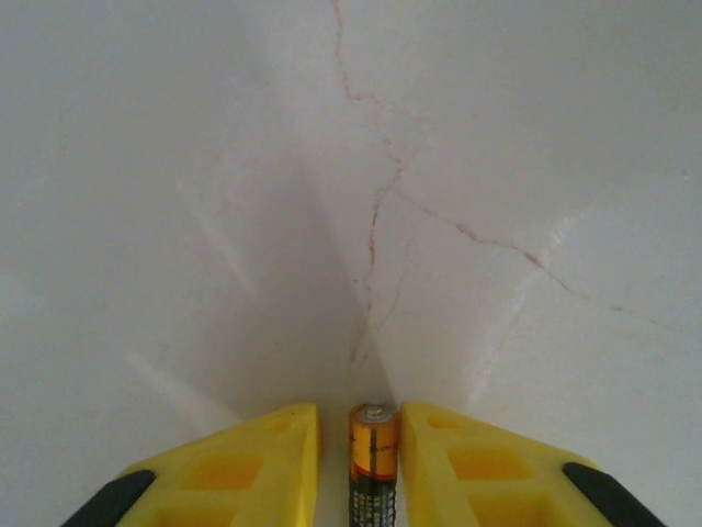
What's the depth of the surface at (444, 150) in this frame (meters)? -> 0.088
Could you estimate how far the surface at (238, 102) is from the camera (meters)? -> 0.084
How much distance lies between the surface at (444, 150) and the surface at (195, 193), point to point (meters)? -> 0.051
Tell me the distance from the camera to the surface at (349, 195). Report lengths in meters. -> 0.088
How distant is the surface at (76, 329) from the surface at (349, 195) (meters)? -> 0.062
